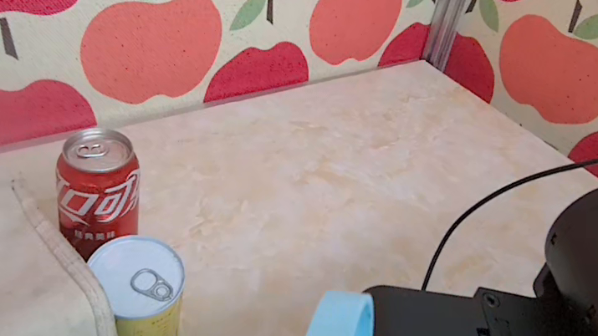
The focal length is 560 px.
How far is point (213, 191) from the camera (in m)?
0.605
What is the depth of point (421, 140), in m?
0.763
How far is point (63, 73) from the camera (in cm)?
64.5
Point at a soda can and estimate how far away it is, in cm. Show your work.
Pixel: (97, 169)
Endpoints: (58, 194), (139, 191)
Size in pixels = √((139 - 58)² + (194 - 191)²) = 81 px
True size ≈ 6.1 cm
Depth = focal length × true size / size in pixels = 560 × 6.1 / 81 = 42.2 cm
